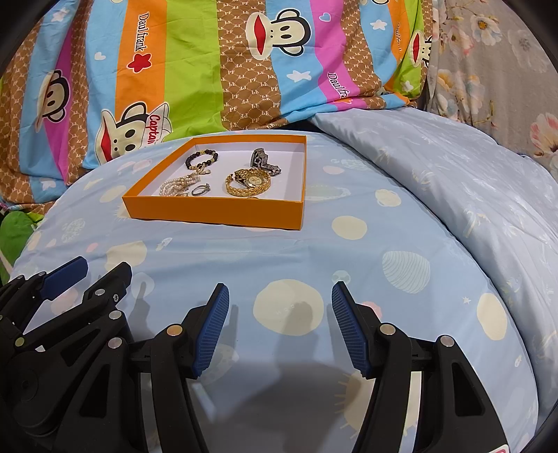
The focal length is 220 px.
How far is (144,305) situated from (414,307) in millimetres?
212

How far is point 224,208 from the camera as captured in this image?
0.20m

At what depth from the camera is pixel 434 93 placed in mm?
663

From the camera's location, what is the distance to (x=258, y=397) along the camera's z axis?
0.325 ft

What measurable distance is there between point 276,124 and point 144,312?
0.46 metres

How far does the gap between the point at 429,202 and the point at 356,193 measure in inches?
3.98

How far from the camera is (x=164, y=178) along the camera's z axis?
28.0 centimetres

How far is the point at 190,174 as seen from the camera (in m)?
0.27

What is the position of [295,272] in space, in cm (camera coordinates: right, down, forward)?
(1.2, 3.0, 16.7)

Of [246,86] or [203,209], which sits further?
[246,86]

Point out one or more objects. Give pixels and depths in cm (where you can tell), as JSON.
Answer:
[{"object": "striped cartoon-monkey quilt", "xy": [174, 70], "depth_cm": 37.6}, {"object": "orange box", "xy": [213, 211], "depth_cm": 19.9}, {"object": "dark bead bracelet", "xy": [201, 158]}, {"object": "gold watch", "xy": [249, 183], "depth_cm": 25.1}, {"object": "silver ring", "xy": [201, 190]}, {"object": "pale blue duvet", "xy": [453, 167], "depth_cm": 27.1}]

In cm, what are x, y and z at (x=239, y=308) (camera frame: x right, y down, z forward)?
(-2.9, 5.2, 14.4)

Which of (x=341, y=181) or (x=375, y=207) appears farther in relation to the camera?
(x=341, y=181)

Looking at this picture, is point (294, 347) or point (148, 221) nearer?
point (294, 347)

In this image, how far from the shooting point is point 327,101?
1.581ft

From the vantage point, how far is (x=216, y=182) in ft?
0.91

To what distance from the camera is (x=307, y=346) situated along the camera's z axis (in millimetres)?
124

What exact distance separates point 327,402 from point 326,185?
9.19 inches
